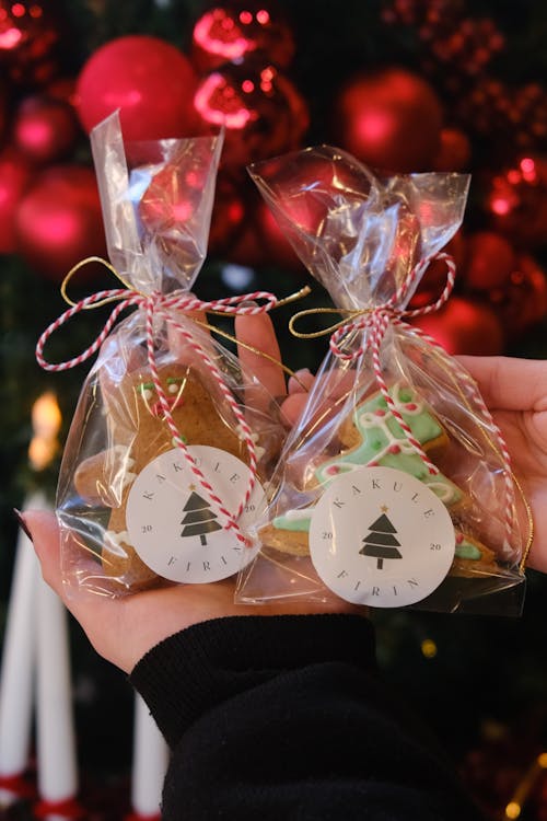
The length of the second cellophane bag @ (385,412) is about eighteen centimetres.
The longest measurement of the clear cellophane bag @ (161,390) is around eighteen centimetres.
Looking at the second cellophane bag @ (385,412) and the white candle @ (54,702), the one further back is the white candle.
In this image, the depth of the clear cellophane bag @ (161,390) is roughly fifty-one centimetres.
